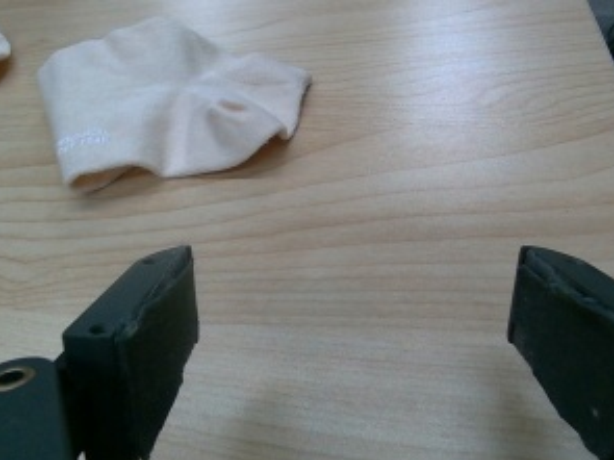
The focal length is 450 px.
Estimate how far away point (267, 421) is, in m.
0.113
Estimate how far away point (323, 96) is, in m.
0.193
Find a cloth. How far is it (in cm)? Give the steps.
Pixel: (169, 107)
Opposite edges: (48, 116), (309, 75)
Span in pixels = √((309 - 48)² + (116 - 75)²) = 264 px
True span ≈ 11.0 cm
Distance from the camera = focal length × true span / span in pixels = 450 × 11.0 / 264 = 18.8 cm
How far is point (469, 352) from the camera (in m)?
0.116
